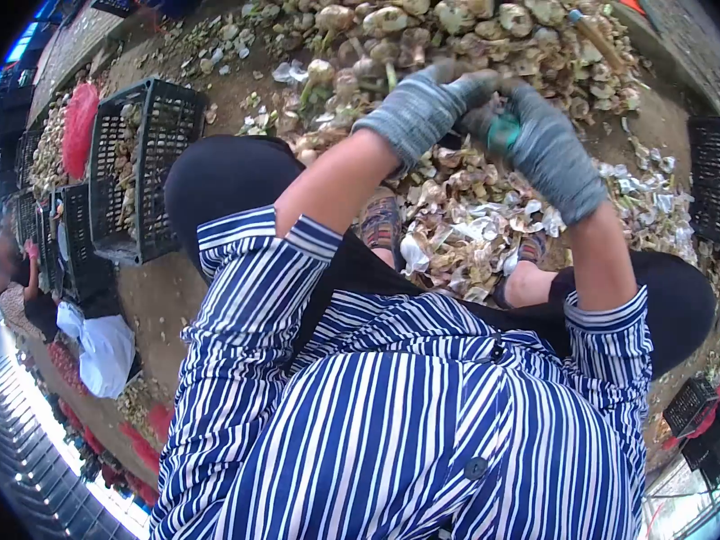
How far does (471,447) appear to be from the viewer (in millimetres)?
123

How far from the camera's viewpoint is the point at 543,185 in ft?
0.545

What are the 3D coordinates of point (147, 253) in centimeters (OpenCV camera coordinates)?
(-50.7, -4.0, 51.3)

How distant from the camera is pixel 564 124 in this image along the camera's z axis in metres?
0.146

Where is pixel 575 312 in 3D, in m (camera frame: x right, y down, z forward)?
(0.209, 0.042, 0.207)

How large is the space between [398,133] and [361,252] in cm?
17.9

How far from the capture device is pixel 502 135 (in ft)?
0.561

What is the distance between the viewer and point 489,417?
0.131 metres

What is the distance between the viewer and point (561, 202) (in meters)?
0.161

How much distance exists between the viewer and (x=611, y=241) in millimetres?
144

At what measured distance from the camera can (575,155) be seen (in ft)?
0.475

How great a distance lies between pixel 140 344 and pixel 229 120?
3.773 ft

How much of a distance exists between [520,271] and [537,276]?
0.170ft

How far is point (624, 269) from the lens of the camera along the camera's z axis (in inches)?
5.79

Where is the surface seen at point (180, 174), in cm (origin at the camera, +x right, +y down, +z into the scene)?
(-17.3, -9.1, 21.2)

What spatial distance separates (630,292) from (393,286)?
0.871 ft
